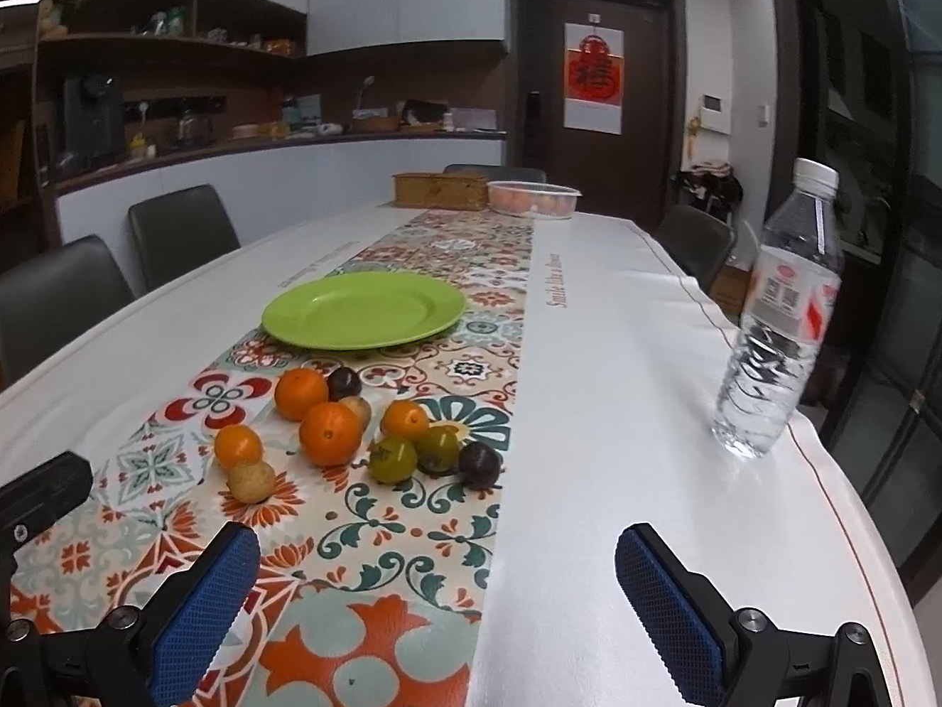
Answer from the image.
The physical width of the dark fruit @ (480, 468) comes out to 1 inch.
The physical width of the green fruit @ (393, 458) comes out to 1 inch.
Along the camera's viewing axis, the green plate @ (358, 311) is 19 inches out.
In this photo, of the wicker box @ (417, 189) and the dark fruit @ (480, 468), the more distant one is the wicker box.
